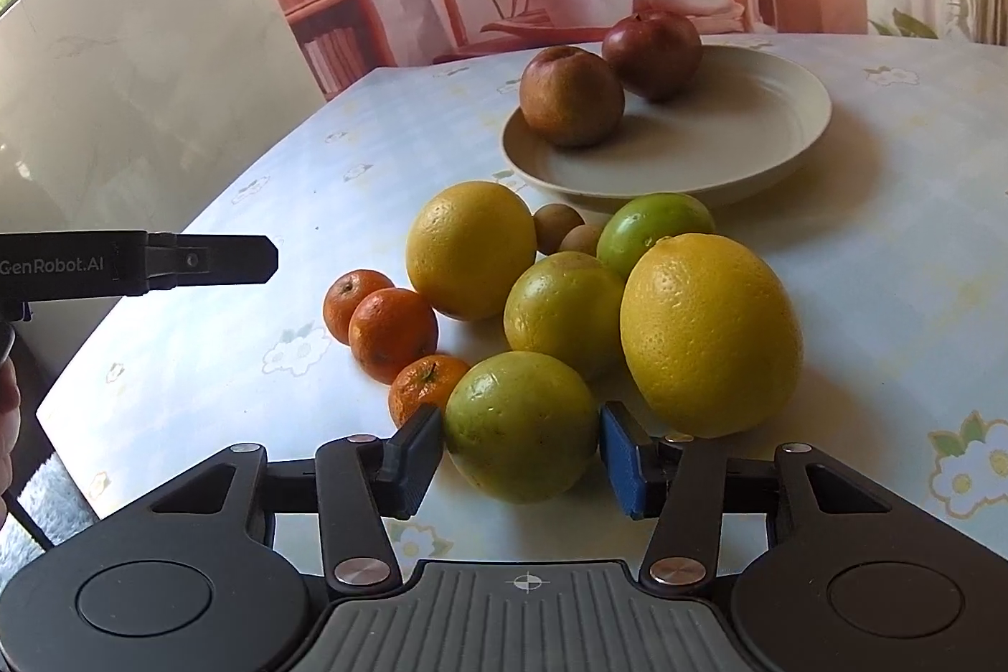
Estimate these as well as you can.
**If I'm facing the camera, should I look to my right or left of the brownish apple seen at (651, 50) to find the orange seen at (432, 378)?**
Right

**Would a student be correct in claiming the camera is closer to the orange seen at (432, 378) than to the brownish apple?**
Yes

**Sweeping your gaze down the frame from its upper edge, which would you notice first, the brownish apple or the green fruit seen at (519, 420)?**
The brownish apple

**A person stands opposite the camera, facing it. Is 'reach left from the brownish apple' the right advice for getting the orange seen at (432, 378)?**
No

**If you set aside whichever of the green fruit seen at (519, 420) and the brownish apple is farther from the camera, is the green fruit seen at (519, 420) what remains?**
Yes

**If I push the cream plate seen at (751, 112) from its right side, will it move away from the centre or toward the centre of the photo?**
Toward the centre

